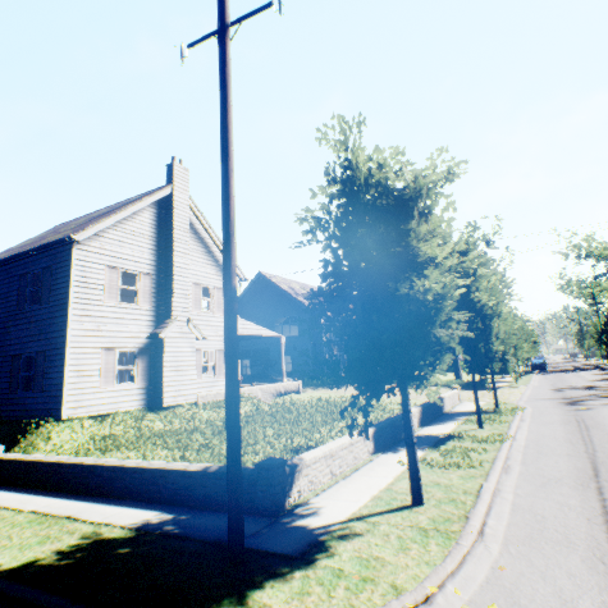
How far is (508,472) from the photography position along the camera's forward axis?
9604 mm

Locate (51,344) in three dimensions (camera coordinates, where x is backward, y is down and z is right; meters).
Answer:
(-16.67, 1.53, -9.88)

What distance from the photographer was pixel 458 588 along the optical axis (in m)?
5.03

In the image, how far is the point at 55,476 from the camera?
11345 mm

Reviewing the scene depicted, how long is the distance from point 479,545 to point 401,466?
176 inches

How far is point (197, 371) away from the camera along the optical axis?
71.3 feet

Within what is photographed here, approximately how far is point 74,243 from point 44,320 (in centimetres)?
338

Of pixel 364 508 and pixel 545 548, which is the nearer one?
pixel 545 548

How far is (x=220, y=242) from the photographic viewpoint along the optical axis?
2384cm

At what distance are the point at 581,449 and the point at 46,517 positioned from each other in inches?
507

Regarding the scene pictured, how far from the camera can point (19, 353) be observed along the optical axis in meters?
17.7

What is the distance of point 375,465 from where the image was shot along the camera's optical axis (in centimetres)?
1090

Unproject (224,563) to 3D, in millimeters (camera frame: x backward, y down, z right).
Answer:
(-6041, 3578, -1086)

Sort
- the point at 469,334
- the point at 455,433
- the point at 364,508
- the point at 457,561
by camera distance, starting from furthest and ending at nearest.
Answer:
the point at 455,433, the point at 364,508, the point at 469,334, the point at 457,561

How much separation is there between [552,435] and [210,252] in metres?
18.4

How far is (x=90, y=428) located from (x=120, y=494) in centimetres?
720

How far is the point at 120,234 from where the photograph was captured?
18675mm

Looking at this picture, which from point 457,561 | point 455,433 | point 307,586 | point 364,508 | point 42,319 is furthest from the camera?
point 42,319

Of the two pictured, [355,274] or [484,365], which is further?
[484,365]

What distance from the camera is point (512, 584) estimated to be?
16.4 ft

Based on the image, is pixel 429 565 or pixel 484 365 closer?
pixel 429 565

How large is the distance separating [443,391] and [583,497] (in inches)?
954

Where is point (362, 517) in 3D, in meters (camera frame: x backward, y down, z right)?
(-7.30, 3.63, 1.03)
